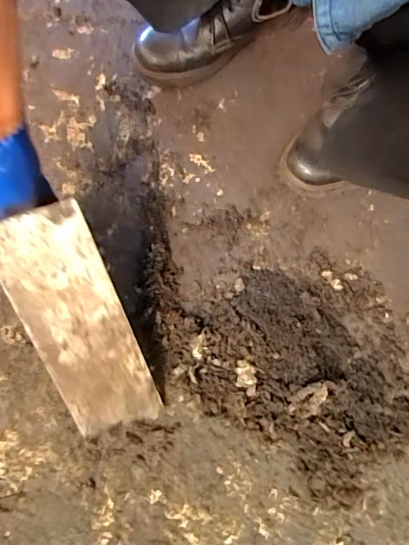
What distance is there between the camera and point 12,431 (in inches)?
21.40

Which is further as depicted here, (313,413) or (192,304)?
(192,304)

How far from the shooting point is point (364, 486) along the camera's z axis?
0.48 m

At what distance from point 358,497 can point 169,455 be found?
21.9 centimetres

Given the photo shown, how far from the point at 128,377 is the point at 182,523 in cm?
17.3

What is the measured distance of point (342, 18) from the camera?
18.3cm

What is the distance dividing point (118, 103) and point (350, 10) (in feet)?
1.61

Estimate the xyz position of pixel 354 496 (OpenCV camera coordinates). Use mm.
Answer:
(169, 248, 474)

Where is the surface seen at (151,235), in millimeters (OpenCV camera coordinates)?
(-69, -51, 561)

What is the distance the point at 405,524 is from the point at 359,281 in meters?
0.27

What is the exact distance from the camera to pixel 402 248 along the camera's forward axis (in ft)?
1.71

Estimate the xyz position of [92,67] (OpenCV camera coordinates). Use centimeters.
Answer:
(-17.0, -31.6, 63.2)

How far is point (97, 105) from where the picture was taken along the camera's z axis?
61.9 centimetres

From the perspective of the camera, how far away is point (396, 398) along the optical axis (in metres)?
0.48

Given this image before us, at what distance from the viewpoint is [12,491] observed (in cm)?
53.0

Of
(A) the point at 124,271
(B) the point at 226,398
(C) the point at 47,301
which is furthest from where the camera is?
(A) the point at 124,271

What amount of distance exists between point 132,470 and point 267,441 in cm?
16.1

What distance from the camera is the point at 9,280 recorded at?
1.447 ft

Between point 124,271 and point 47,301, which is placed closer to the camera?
point 47,301

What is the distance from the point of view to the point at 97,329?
0.47m

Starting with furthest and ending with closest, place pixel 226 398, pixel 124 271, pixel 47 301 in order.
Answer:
pixel 124 271, pixel 226 398, pixel 47 301

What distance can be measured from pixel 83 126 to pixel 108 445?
0.43 m

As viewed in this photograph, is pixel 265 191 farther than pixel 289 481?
Yes
